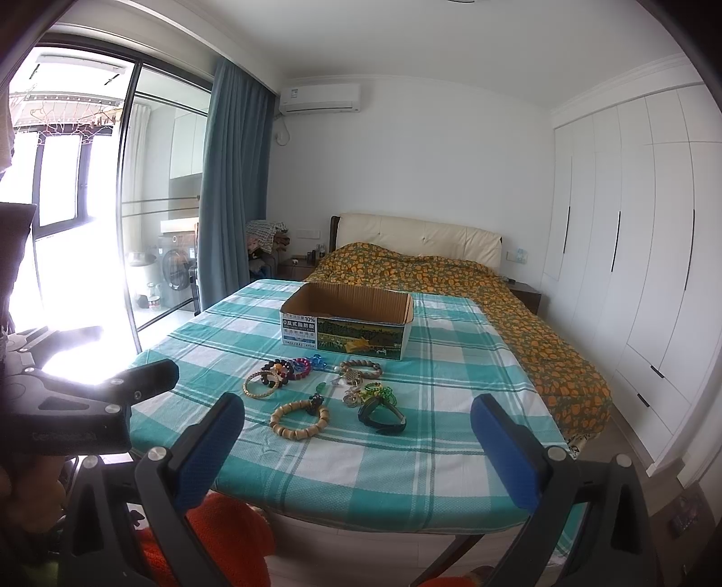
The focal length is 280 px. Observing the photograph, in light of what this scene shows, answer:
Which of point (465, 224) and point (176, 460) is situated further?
point (465, 224)

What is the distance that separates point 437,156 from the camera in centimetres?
239.0

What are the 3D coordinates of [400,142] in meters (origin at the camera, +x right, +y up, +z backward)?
(0.448, 1.711, -2.397)

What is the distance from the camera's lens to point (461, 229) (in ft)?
8.19

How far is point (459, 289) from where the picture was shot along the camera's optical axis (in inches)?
85.58

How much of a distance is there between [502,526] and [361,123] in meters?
3.07

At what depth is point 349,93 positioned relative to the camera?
2.10 m

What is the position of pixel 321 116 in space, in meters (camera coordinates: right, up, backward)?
(-0.359, 2.072, -2.386)

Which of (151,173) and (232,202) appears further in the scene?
(151,173)

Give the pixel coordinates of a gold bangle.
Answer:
[259, 385]

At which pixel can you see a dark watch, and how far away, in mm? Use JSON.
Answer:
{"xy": [382, 416], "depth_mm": 423}

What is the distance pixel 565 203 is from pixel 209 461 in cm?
318.6

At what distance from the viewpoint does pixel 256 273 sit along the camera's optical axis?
248.3 cm

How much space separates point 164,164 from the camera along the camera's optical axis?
7.395 feet

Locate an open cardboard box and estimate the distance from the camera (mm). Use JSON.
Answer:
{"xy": [346, 322], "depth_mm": 576}

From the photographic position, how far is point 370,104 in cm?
227.4

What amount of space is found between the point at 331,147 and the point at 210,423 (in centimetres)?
299.6

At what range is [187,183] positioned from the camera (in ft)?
7.69

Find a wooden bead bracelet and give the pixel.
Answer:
[299, 421]

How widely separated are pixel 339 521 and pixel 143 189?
3.67 m

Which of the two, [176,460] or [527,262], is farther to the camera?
[527,262]
